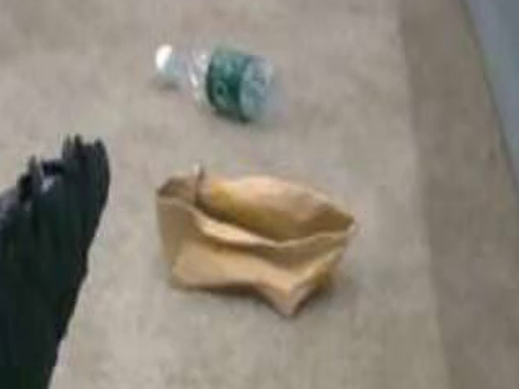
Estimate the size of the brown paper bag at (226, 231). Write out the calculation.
Physical size ≈ 17.0 cm
Edges: (157, 211), (336, 263)
Size in the image = √((336 − 157)² + (263 − 211)²) = 186 px
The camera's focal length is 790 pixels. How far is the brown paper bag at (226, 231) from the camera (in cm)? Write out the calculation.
Depth = focal length × physical size / size in the image = 790 × 17.0 / 186 = 72.2 cm
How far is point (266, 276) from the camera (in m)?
0.74
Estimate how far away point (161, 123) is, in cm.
98.6
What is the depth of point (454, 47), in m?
1.24
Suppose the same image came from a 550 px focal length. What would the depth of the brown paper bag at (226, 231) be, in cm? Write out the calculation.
Depth = focal length × physical size / size in the image = 550 × 17.0 / 186 = 50.3 cm
